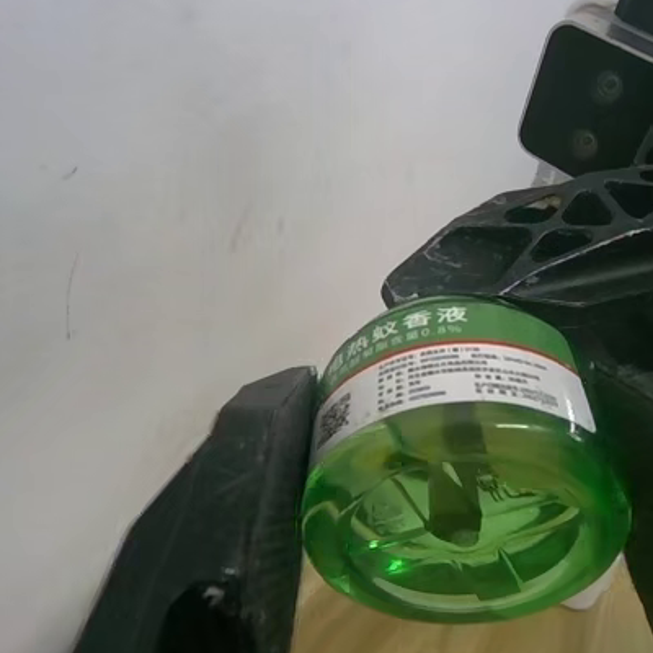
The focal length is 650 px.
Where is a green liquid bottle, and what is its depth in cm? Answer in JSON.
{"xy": [464, 501], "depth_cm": 8.1}
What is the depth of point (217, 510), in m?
0.06
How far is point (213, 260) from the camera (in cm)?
31.9
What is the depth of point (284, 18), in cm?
29.2
